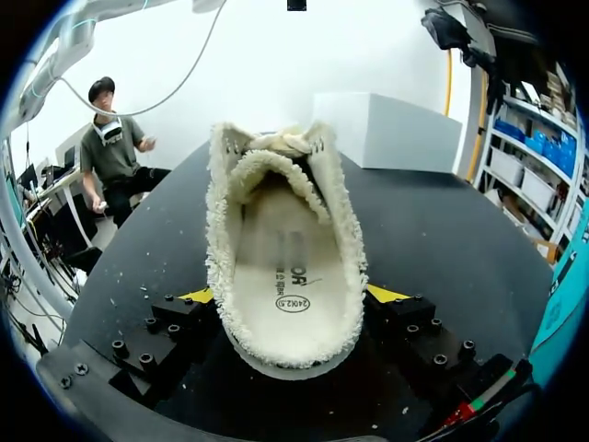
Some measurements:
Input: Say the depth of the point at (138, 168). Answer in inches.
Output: 36.0 inches.
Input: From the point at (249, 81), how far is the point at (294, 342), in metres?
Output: 1.556 metres.
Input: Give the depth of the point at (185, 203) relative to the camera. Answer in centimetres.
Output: 22.9 centimetres.
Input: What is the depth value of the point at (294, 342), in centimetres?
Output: 6.7 centimetres.
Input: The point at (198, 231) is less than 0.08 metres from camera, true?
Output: No.
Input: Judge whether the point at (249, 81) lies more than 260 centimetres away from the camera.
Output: No.
